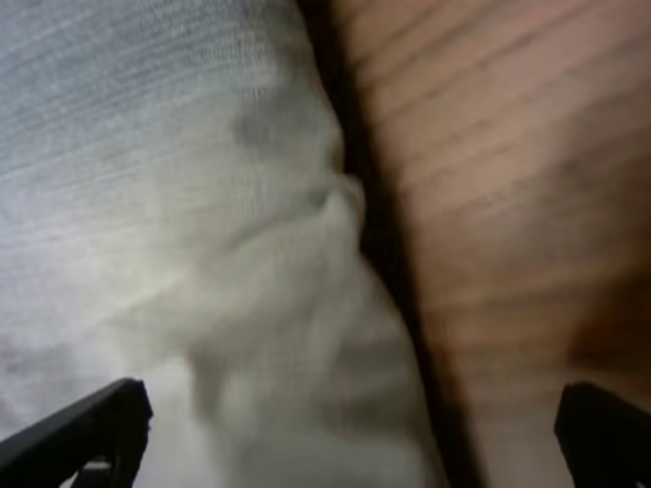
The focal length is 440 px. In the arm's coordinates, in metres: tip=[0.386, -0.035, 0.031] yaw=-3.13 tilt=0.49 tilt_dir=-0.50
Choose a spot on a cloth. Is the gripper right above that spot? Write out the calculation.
Cloth: pixel (144, 205)
Where the gripper would land: (365, 387)
Gap right in the image ≈ -0.064 m
Gap up in the image ≈ 0.039 m
Image right, in the arm's axes = (cos(yaw), sin(yaw)) = (cos(-3.13), sin(-3.13)) = (-1.000, -0.012)
Image up, in the arm's axes = (-sin(yaw), cos(yaw)) = (0.012, -1.000)
Move = gap right × image right + gap up × image up = -0.064 × (-1.000, -0.012) + 0.039 × (0.012, -1.000) = (0.064, -0.038) m
New position = tip + move = (0.386, -0.035) + (0.064, -0.038) = (0.450, -0.073) m
Distance to move = √(0.064² + (-0.038)²) = 0.074 m
Lined up (within 0.02 m)? 0.074 ≥ 0.02, so no
